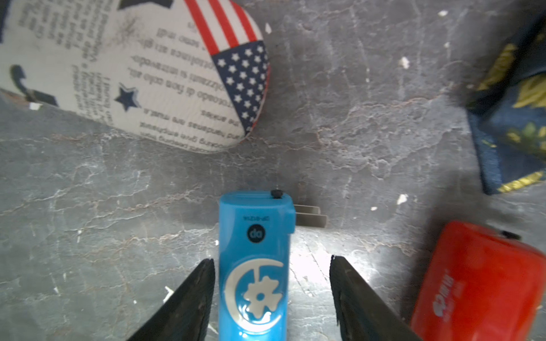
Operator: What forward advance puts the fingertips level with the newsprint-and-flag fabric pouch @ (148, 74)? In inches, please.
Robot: 0.4 in
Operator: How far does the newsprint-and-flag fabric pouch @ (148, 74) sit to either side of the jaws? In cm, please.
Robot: Left: 4.3 cm
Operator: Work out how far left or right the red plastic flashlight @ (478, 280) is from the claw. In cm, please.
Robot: Right: 8.8 cm
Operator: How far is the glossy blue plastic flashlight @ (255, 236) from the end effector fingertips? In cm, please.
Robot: 2.8 cm
